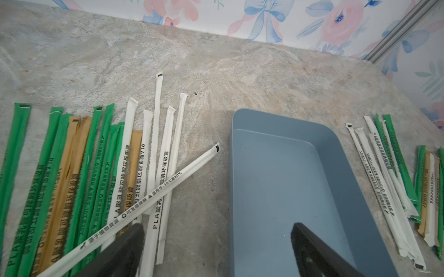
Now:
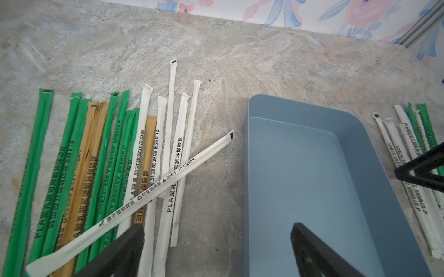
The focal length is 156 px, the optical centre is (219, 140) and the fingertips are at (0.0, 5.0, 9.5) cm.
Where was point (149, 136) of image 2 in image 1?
[134, 151]
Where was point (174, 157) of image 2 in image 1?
[160, 171]
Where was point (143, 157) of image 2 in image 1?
[128, 172]
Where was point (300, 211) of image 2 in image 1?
[283, 218]
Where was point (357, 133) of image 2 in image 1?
[332, 143]
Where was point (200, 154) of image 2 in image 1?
[187, 168]
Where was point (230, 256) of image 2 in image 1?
[216, 269]
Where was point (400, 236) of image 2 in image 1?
[371, 238]
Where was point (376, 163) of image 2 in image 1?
[349, 171]
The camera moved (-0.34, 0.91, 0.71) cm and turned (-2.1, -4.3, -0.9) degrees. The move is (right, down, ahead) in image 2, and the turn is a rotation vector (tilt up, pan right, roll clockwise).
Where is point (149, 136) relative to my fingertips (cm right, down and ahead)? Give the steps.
Same point in image 1: (134, 151)
Lens distortion: small
Without the rotation = (134, 151) rotated by (2.1, 4.3, 0.9) degrees = (149, 144)
Disparity in y = 144 - 136 = 8 px, too small to triangulate
Depth by eye ≈ 20.7 cm
Right of the camera = (x - centre x) · depth / focal length = (149 - 219) · 20.7 / 156 = -9.3 cm
Down from the camera = (y - centre y) · depth / focal length = (136 - 140) · 20.7 / 156 = -0.5 cm
From the fingertips = (right, down, depth) - fingertips = (-9.3, -0.5, 20.7) - (0.0, 5.0, 9.5) = (-9.3, -5.5, 11.2) cm
Is that point where the fingertips would close? no
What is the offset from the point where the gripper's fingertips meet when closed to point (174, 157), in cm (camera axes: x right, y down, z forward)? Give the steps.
Same point in image 1: (160, 171)
Lens distortion: small
Without the rotation = (160, 171) rotated by (2.1, 4.3, 0.9) degrees = (173, 164)
Disparity in y = 164 - 157 = 7 px, too small to triangulate
Depth by eye ≈ 20.2 cm
Right of the camera = (x - centre x) · depth / focal length = (174 - 219) · 20.2 / 156 = -5.8 cm
Down from the camera = (y - centre y) · depth / focal length = (157 - 140) · 20.2 / 156 = 2.2 cm
From the fingertips = (right, down, depth) - fingertips = (-5.8, 2.2, 20.2) - (0.0, 5.0, 9.5) = (-5.8, -2.8, 10.7) cm
Is that point where the fingertips would close? no
